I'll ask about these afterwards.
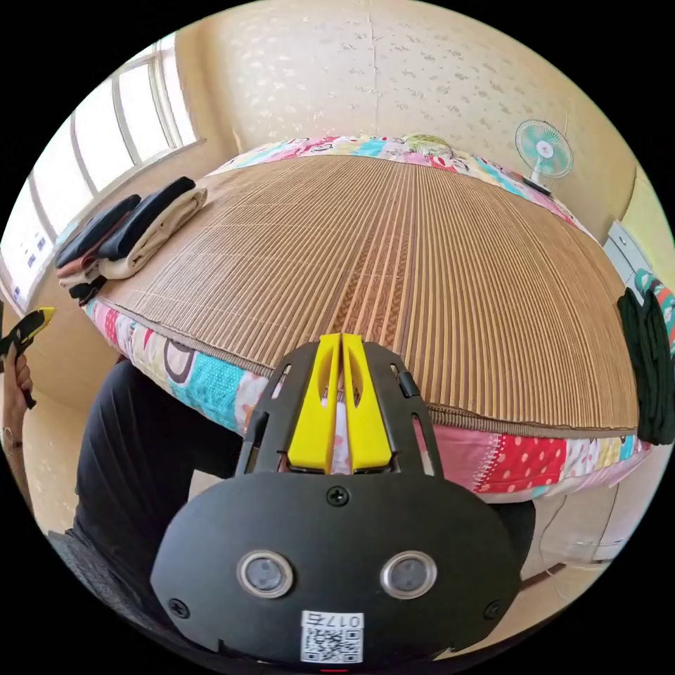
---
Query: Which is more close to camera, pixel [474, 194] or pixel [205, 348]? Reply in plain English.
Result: That's pixel [205, 348].
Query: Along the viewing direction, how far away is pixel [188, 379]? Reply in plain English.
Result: It's 18.9 cm away.
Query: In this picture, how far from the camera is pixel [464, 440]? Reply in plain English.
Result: Roughly 13.7 cm.
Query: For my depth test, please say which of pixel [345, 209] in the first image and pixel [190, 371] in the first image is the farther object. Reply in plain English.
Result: The farther one is pixel [345, 209] in the first image.
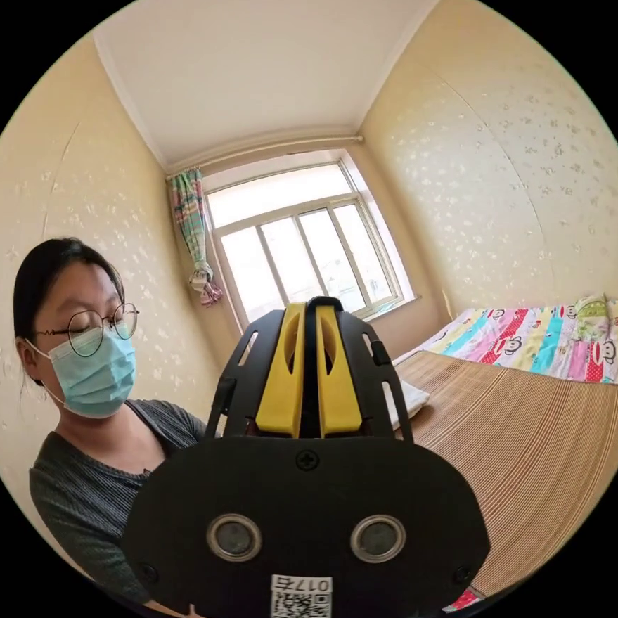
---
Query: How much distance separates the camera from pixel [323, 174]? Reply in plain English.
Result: Looks like 231.9 cm.
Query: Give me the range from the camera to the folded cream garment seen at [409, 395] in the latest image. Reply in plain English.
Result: Maybe 96.4 cm.
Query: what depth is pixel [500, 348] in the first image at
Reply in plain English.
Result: Roughly 17.3 cm.
